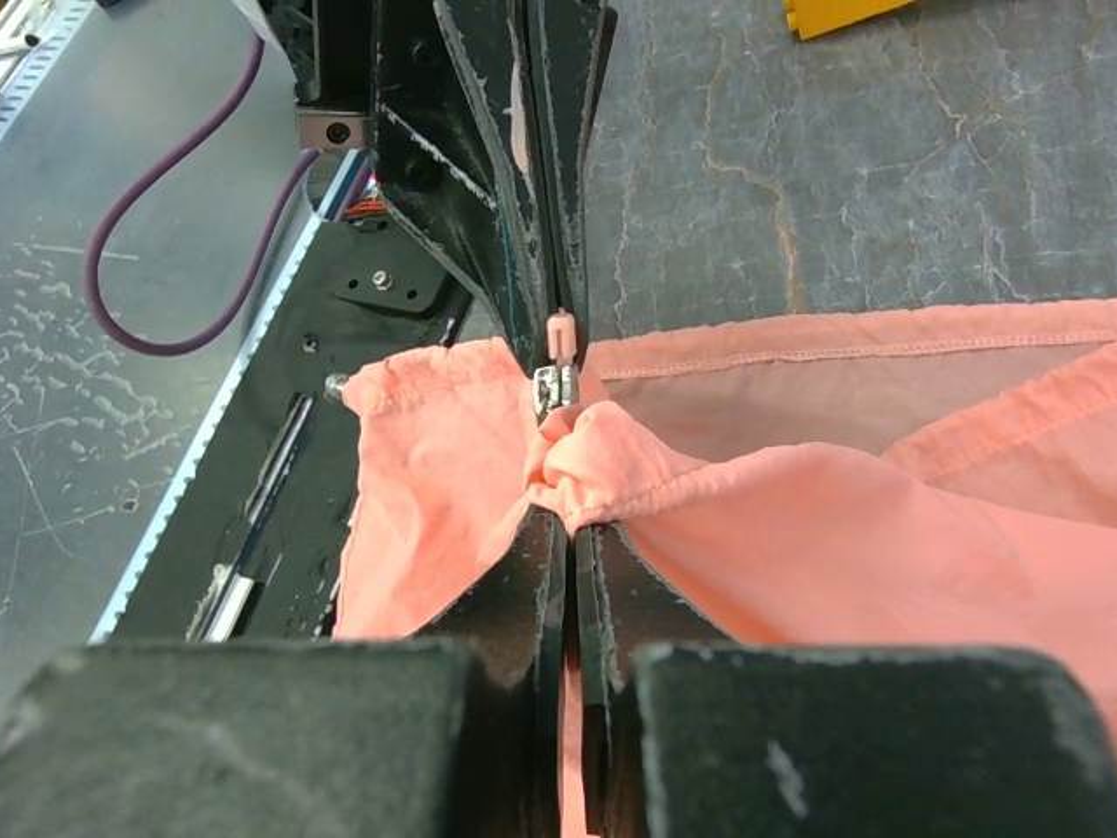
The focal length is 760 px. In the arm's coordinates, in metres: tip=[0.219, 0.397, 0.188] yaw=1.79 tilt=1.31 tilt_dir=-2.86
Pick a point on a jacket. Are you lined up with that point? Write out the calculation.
Jacket: pixel (580, 463)
Going straight down, the gripper lands at: (574, 506)
Offset right in the image ≈ 0.005 m
Offset up in the image ≈ 0.003 m
Image right, in the arm's axes = (cos(yaw), sin(yaw)) = (cos(1.79), sin(1.79)) = (-0.217, 0.976)
Image up, in the arm's axes = (-sin(yaw), cos(yaw)) = (-0.976, -0.217)
Move = offset right × image right + offset up × image up = 0.005 × (-0.217, 0.976) + 0.003 × (-0.976, -0.217) = (-0.004, 0.004) m
Goal = tip + move = (0.219, 0.397) + (-0.004, 0.004) = (0.215, 0.401) m
Distance to move = √((-0.004)² + 0.004²) = 0.006 m
Lined up (within 0.02 m)? 0.006 < 0.02, so yes
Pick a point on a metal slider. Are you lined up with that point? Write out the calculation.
Metal slider: pixel (550, 388)
Going straight down, the gripper lands at: (574, 506)
Offset right in the image ≈ -0.003 m
Offset up in the image ≈ 0.022 m
Image right, in the arm's axes = (cos(yaw), sin(yaw)) = (cos(1.79), sin(1.79)) = (-0.217, 0.976)
Image up, in the arm's axes = (-sin(yaw), cos(yaw)) = (-0.976, -0.217)
Move = offset right × image right + offset up × image up = -0.003 × (-0.217, 0.976) + 0.022 × (-0.976, -0.217) = (-0.021, -0.008) m
Goal = tip + move = (0.219, 0.397) + (-0.021, -0.008) = (0.198, 0.389) m
Distance to move = √((-0.021)² + (-0.008)²) = 0.022 m
Lined up (within 0.02 m)? 0.022 ≥ 0.02, so no
